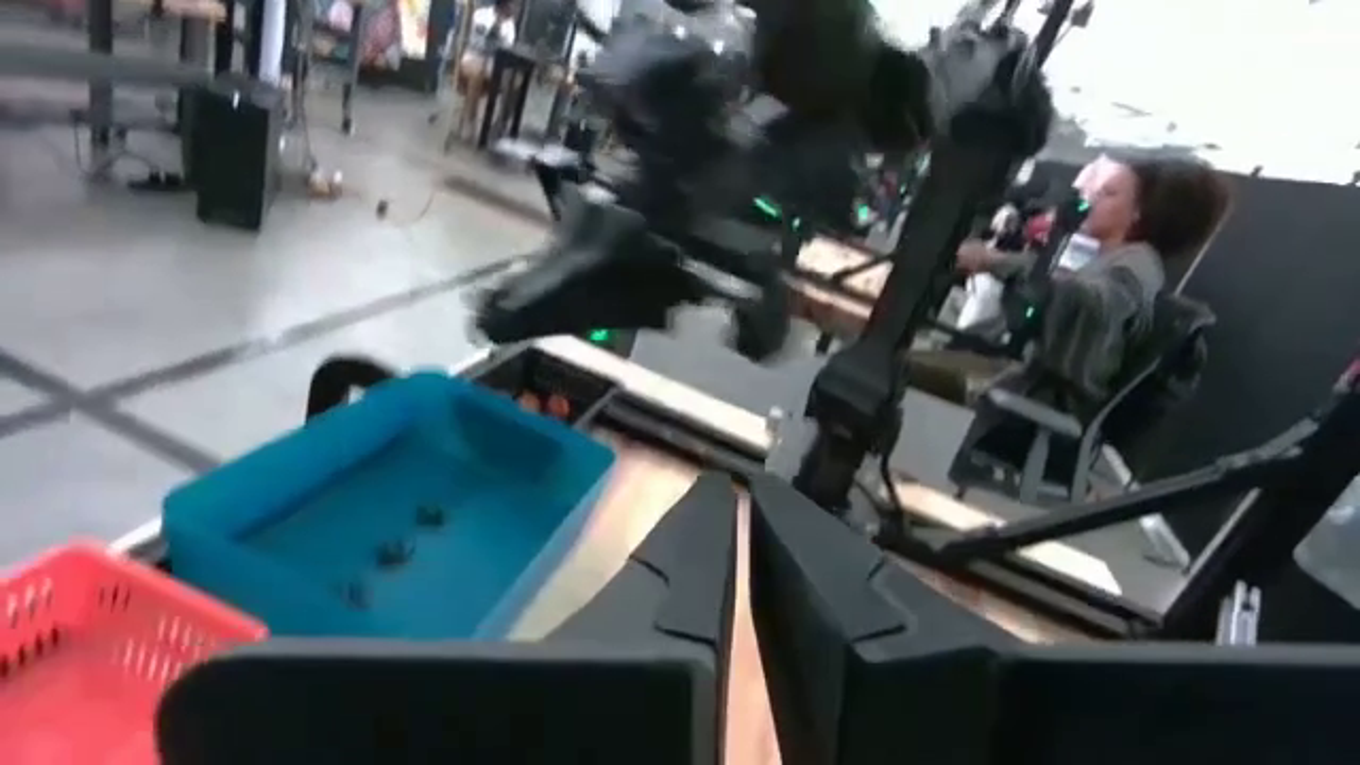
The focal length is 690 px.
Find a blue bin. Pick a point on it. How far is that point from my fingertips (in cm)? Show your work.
Where the fingertips would meet: pixel (748, 508), depth ≈ 11.0 cm
Blue bin: pixel (389, 523), depth ≈ 48.9 cm
Ahead = object depth - fingertip depth = 48.9 - 11.0 = 37.9 cm
Right of the fingertips ≈ -22.0 cm
Down from the fingertips ≈ 7.8 cm
Distance = sqrt(ahead^2 + right^2 + down^2) = sqrt(37.9^2 + (-22.0)^2 + 7.8^2) = 44.5 cm
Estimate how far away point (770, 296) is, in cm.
26.8
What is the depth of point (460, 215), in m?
4.289
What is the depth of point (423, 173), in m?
4.949
